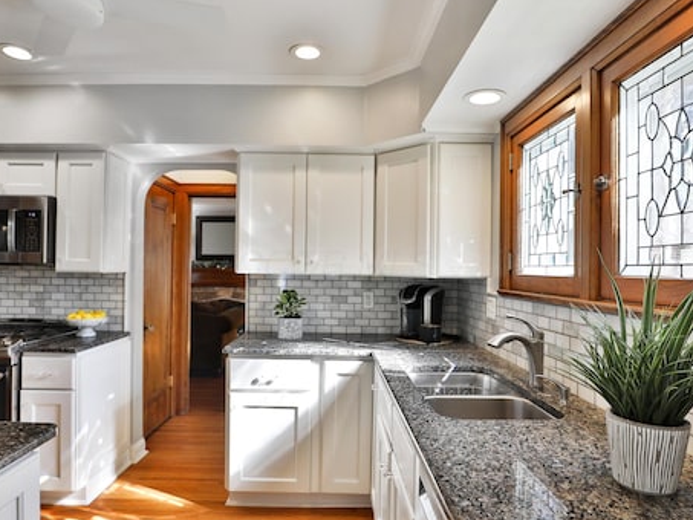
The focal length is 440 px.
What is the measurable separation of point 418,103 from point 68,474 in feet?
9.35

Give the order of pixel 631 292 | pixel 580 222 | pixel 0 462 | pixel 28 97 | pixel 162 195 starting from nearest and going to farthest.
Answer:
pixel 0 462 < pixel 631 292 < pixel 580 222 < pixel 28 97 < pixel 162 195

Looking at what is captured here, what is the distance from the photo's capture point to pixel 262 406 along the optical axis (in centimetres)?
243

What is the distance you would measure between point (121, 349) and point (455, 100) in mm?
2553

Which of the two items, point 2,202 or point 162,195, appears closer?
point 2,202

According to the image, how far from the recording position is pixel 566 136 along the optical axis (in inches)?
72.9

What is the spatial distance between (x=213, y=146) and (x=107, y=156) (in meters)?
0.71

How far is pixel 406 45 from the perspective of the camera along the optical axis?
2.27 m

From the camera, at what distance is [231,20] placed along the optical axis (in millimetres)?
2057

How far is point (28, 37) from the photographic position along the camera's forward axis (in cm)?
222

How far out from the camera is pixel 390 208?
2730 millimetres

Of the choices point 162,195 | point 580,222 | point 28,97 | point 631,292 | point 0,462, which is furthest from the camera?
point 162,195

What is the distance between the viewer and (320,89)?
2659mm

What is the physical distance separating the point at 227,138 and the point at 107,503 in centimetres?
226

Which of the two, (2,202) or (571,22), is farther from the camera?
(2,202)

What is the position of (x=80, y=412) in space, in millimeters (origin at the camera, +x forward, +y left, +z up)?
(2421, 1511, -865)

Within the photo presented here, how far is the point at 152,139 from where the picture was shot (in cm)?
263

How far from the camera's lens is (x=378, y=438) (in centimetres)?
212

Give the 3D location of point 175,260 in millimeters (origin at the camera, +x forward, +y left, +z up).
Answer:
(3864, 1539, -9)

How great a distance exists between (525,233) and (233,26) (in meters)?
1.78

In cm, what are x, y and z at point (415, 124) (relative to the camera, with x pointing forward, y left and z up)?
(242, -38, 75)

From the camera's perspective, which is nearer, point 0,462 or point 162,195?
point 0,462

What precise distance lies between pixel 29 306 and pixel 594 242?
138 inches
